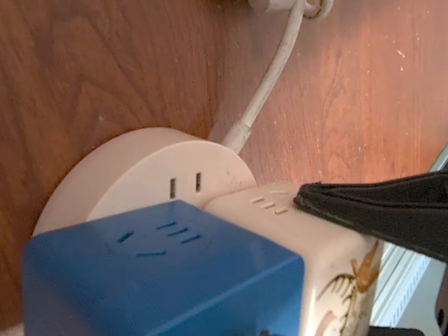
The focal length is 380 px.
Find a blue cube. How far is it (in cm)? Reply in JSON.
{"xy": [147, 287], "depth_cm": 9.2}
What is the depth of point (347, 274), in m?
0.137
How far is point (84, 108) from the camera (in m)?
0.141
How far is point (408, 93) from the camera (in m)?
0.392
